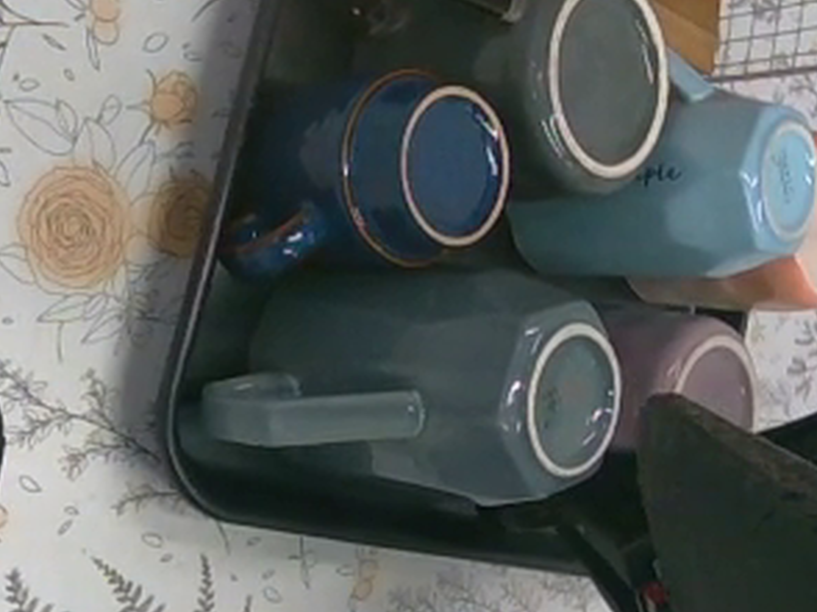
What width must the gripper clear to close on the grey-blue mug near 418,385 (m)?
approx. 0.069 m
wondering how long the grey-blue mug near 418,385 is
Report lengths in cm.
approx. 12.7 cm
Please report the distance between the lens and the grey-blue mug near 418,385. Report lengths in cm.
approx. 33.5 cm
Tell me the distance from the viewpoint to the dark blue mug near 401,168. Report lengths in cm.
approx. 32.9 cm
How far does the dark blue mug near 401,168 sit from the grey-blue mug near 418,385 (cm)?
approx. 6.6 cm
